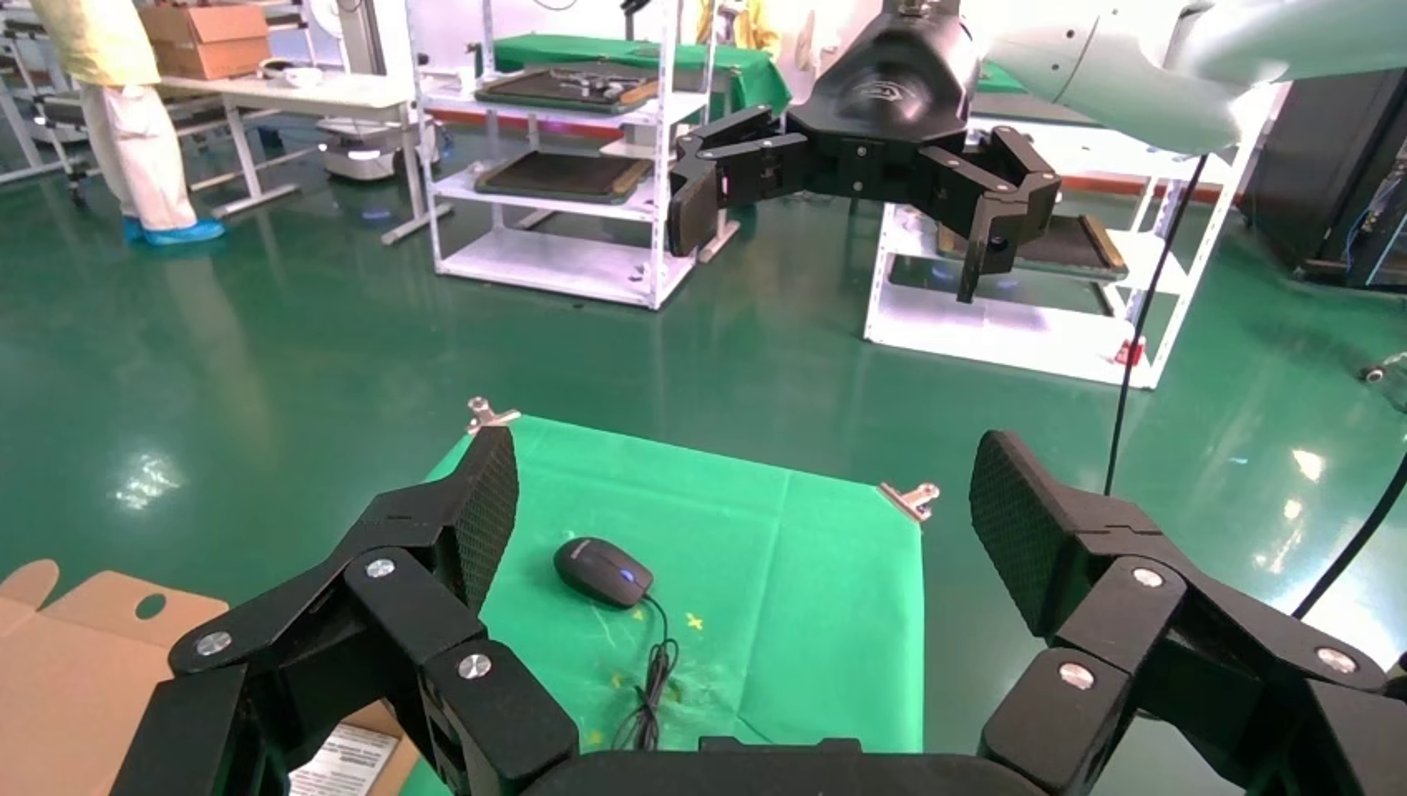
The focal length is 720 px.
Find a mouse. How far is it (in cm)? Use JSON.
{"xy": [598, 567], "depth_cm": 71.5}
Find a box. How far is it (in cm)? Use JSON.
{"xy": [213, 37], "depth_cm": 275.3}
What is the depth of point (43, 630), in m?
0.67
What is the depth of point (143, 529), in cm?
162.4
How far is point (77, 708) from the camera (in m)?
0.59
